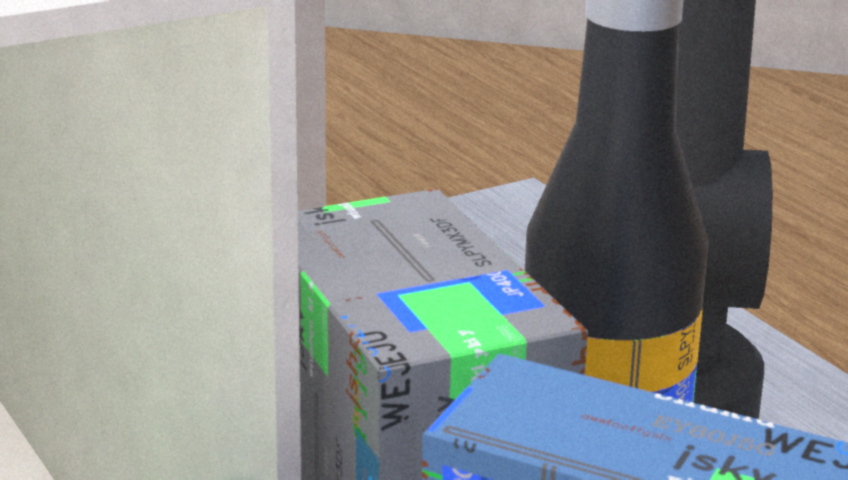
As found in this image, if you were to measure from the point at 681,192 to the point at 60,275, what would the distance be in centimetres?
21.6

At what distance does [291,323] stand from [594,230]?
0.138 m

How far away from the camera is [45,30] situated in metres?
0.386

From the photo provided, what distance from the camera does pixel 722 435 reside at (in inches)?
14.80

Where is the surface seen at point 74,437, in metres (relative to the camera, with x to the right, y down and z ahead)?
(-0.127, 0.072, 0.638)

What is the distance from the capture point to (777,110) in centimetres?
355.4

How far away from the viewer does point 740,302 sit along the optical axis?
27.01 inches

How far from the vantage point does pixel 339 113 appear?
349.3cm

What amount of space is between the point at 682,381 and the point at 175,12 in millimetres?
251

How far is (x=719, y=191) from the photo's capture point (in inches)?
26.36

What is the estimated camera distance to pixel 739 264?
0.669m

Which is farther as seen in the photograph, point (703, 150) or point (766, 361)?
point (766, 361)

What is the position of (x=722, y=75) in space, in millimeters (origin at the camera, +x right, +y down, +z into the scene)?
(112, -62, 661)

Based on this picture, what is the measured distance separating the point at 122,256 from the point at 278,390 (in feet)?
0.362

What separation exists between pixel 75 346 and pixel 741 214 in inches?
9.93

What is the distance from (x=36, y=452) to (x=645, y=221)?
0.277 meters

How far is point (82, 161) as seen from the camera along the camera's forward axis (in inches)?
22.12

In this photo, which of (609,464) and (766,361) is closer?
(609,464)

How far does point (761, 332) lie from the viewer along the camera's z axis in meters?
0.812

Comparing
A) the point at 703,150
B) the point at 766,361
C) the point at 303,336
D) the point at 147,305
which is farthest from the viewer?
the point at 766,361

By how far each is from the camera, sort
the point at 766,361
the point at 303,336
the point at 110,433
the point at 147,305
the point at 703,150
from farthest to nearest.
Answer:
the point at 766,361, the point at 703,150, the point at 110,433, the point at 147,305, the point at 303,336

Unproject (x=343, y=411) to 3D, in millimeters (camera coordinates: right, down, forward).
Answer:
(-21, 46, 467)

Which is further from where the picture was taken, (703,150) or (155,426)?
(703,150)
